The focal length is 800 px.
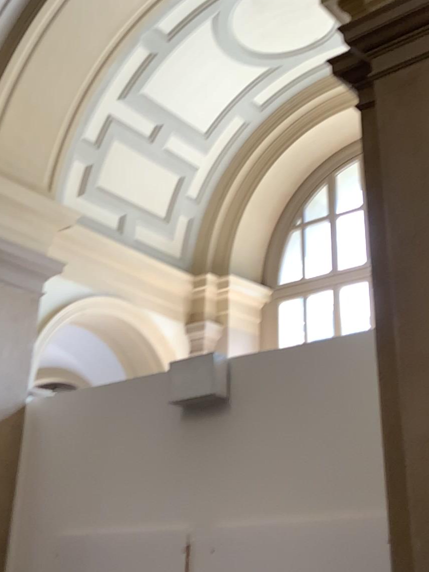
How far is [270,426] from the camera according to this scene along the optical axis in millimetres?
4886

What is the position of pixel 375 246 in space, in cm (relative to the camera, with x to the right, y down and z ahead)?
(72, -18, 354)

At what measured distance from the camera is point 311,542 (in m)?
4.44

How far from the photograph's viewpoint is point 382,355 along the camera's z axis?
327 cm

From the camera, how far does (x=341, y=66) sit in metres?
3.97

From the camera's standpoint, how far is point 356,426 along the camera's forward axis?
14.7ft

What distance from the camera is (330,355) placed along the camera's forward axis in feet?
15.5

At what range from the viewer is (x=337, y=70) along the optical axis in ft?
13.2

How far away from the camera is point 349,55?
3.89 metres

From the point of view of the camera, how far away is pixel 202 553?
485 cm

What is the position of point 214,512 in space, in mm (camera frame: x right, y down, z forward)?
(2, 1347, 4903)
